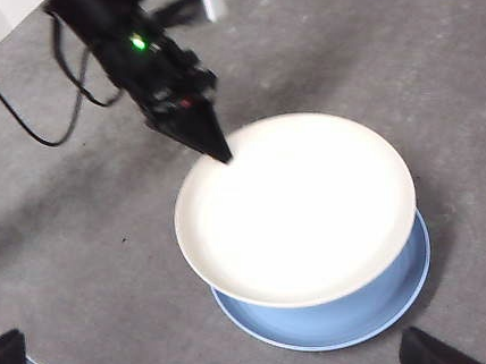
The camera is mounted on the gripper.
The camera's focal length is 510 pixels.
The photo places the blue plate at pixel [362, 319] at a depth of 43.6 cm.
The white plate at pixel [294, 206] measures 19.5 cm across.
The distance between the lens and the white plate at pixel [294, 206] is 44.1 cm.
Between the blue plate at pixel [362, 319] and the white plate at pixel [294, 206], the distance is 11.2 cm.
